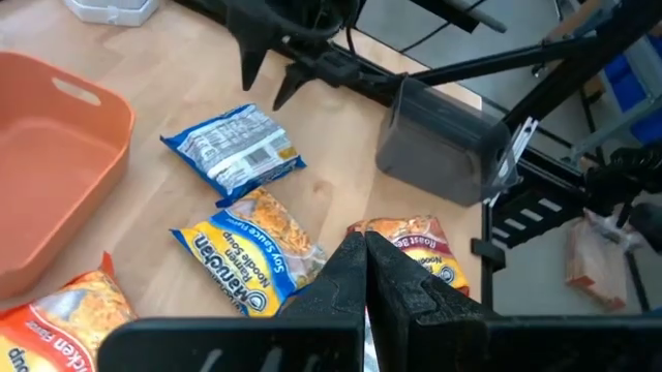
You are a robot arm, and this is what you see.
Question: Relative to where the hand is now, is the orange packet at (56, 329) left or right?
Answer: Left.

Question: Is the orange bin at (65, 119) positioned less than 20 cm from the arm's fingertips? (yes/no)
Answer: No.

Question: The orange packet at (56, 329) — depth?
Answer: Around 24.8 cm.

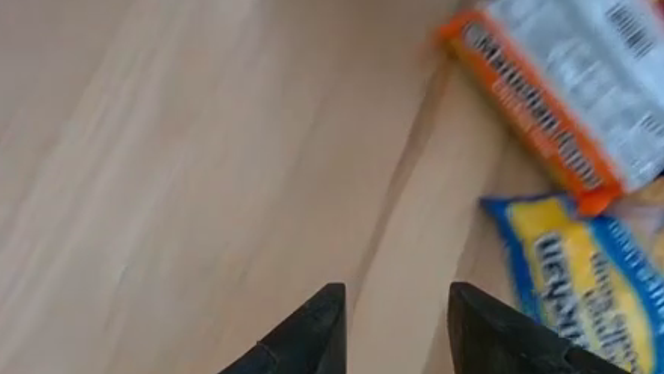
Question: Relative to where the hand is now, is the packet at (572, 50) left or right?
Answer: Right.

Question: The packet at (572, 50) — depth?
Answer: Around 23.4 cm.

